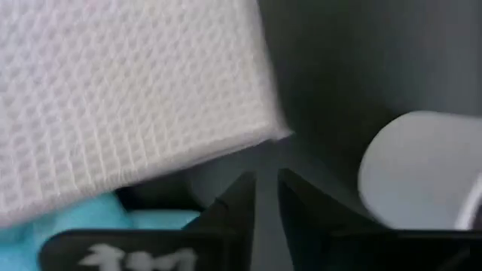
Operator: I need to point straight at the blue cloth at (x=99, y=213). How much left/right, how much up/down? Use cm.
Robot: 8.9 left, 3.1 down
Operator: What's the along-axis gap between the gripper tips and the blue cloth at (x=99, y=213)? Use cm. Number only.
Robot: 1.4
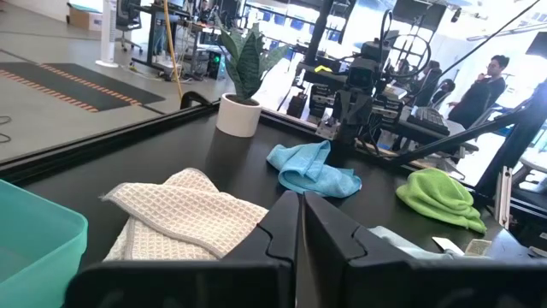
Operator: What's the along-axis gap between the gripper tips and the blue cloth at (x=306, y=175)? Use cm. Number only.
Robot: 34.3
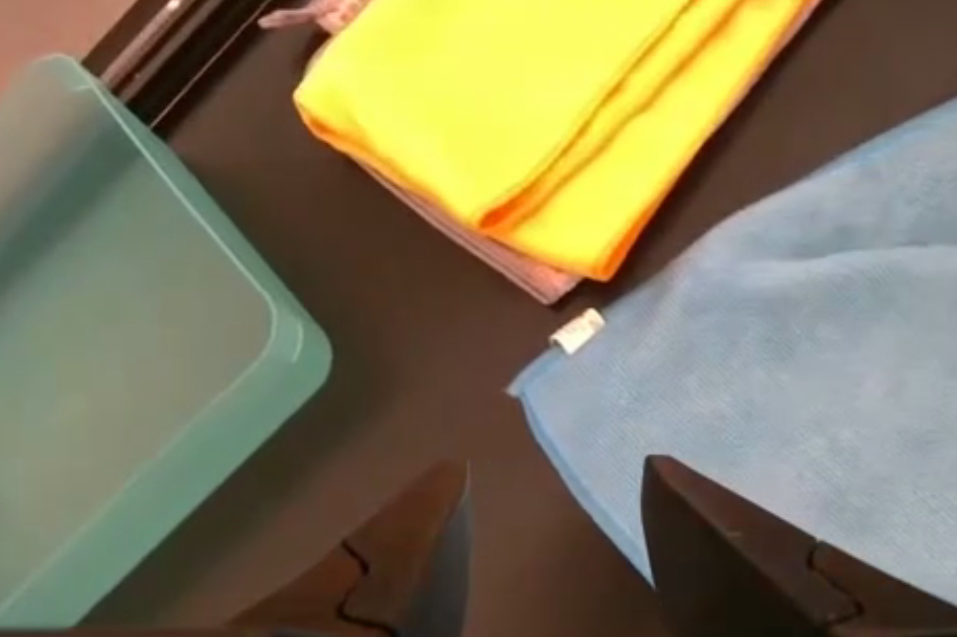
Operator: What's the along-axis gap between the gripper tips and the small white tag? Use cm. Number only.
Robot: 17.8
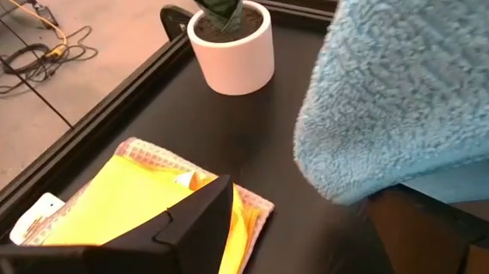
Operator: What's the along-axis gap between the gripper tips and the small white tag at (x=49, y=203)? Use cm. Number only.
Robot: 13.7
